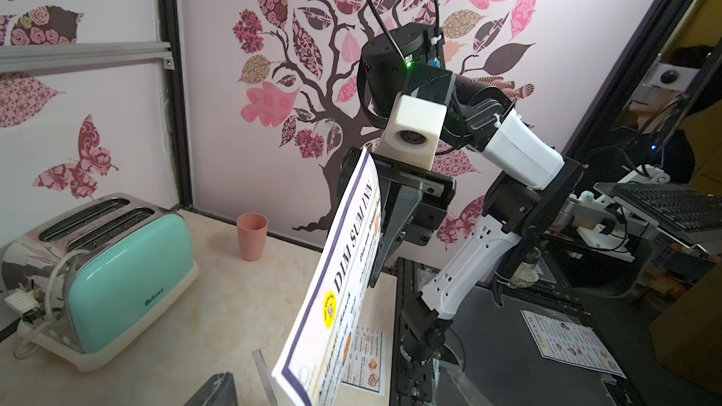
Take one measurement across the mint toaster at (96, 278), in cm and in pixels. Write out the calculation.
Real size ≈ 24.8 cm
Edge pixels: (68, 212), (125, 346)
Size in pixels = √((125 − 68)² + (346 − 212)²) = 146 px
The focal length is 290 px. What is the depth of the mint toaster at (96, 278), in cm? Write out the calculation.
Distance from the camera = focal length × real size ÷ size in pixels = 290 × 24.8 ÷ 146 = 49.3 cm
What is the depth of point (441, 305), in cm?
54.4
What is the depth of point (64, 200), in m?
0.632
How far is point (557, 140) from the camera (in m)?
0.679
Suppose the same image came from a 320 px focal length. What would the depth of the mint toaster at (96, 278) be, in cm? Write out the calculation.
Distance from the camera = focal length × real size ÷ size in pixels = 320 × 24.8 ÷ 146 = 54.4 cm
